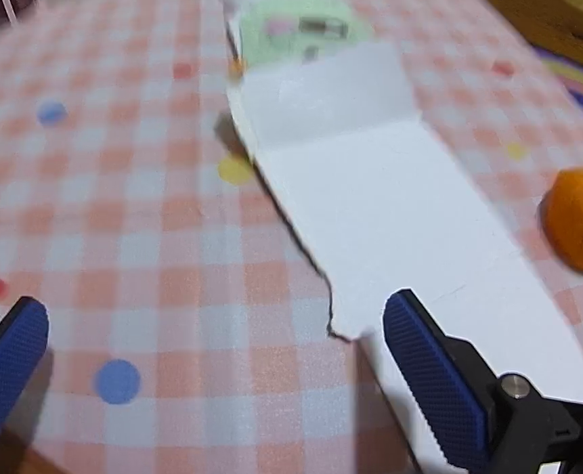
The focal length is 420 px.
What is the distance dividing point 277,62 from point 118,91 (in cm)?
8.1

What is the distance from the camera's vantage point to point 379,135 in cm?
17.9

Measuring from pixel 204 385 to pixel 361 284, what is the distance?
6.1 centimetres

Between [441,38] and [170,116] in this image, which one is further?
[441,38]

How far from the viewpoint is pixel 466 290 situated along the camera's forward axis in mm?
143

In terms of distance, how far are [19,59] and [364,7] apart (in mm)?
230

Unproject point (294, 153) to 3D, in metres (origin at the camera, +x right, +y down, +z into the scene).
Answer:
(0.001, -0.034, 0.170)

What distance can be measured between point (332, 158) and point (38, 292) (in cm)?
12.6

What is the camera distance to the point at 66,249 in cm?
13.8

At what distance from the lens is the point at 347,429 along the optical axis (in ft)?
0.380

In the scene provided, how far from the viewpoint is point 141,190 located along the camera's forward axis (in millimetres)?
155

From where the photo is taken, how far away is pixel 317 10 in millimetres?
222

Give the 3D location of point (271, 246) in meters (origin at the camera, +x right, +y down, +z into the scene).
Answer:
(-0.007, 0.003, 0.147)

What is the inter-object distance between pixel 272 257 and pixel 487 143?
122 mm

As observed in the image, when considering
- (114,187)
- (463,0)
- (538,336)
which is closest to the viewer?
(538,336)

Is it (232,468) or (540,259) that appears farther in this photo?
(540,259)

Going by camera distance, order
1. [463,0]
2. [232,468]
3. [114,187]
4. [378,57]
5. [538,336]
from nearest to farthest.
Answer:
[232,468] → [538,336] → [114,187] → [378,57] → [463,0]

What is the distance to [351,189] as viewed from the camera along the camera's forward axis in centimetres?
16.2

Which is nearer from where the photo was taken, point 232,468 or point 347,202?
point 232,468

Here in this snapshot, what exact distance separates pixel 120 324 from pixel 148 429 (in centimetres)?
3.6

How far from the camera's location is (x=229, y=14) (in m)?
0.230

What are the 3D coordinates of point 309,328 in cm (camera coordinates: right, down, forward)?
(0.6, 2.9, 13.2)

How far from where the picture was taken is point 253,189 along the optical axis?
160 millimetres
